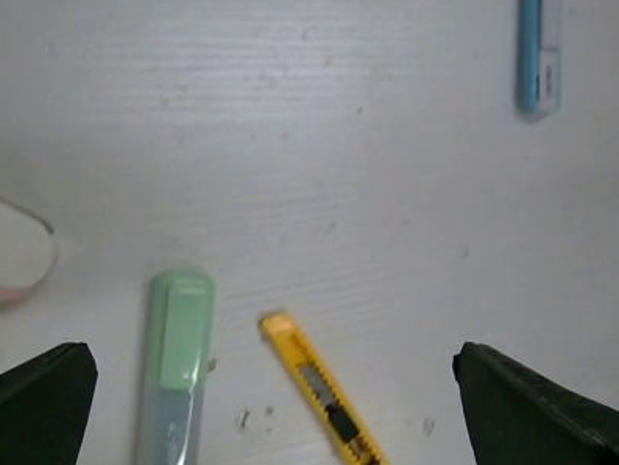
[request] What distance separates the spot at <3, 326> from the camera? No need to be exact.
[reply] 222 millimetres
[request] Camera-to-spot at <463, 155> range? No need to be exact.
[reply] 287 millimetres
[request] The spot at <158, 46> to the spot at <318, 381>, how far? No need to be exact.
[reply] 151 millimetres
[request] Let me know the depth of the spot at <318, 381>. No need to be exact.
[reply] 258 millimetres
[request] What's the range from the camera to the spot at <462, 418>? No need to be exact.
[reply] 286 millimetres
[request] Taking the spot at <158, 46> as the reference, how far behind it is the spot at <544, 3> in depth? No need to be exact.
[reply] 48 millimetres
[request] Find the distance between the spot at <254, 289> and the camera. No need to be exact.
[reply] 254 millimetres
